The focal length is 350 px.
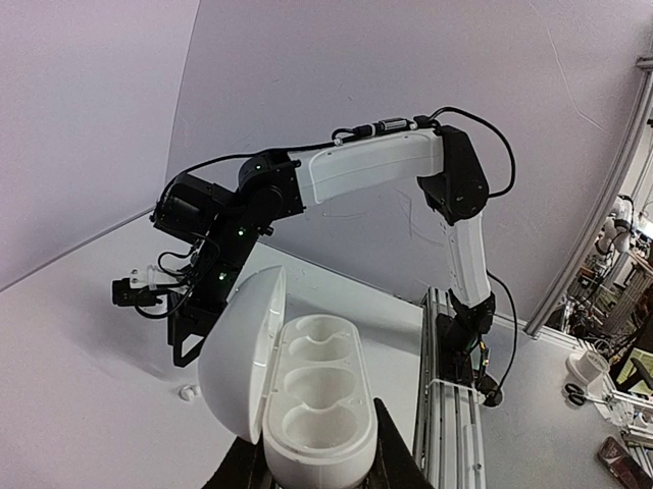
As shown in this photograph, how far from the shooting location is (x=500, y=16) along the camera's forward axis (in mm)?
541

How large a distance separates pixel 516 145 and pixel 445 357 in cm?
46.0

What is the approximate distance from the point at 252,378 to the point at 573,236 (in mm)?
860

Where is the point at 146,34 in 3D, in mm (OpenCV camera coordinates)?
(-357, -428, 580)

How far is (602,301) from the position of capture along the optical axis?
2.600 metres

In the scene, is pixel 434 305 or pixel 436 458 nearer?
pixel 436 458

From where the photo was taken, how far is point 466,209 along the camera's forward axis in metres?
0.412

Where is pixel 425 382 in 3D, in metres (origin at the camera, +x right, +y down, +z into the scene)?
(0.191, 0.254, 0.555)

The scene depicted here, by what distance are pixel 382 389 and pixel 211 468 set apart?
29.8cm

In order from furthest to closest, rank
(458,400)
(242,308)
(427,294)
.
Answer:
(427,294), (458,400), (242,308)

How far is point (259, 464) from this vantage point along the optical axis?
0.070 metres

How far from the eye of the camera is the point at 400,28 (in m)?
0.608

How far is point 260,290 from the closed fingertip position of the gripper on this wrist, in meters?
0.041

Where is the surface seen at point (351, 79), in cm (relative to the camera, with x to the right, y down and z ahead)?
(7.3, -33.4, 67.8)

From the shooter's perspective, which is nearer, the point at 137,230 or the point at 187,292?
the point at 187,292

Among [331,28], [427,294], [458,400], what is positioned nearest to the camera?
[458,400]

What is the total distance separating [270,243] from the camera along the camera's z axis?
34.30 inches

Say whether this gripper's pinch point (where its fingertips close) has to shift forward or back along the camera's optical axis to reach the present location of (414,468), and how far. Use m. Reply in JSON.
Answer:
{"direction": "back", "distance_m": 0.027}

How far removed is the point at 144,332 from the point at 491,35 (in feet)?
2.761

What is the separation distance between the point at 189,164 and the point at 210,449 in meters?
0.704

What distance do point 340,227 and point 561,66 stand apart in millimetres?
627

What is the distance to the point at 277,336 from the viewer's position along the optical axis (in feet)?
0.281

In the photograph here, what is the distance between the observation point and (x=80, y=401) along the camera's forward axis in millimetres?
338

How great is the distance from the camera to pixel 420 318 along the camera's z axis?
0.733 metres

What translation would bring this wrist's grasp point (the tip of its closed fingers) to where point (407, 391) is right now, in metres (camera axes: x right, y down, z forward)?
(0.152, 0.204, 0.437)

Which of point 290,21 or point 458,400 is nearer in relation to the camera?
point 458,400

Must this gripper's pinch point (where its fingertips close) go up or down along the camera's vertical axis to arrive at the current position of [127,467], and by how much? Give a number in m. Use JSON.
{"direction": "down", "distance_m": 0.206}
